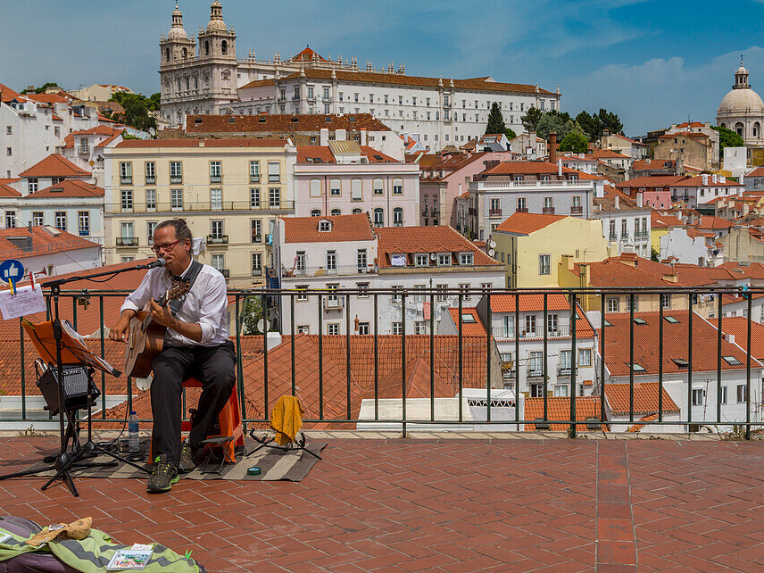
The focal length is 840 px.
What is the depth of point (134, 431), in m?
5.578
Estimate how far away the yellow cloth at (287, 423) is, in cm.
560.2
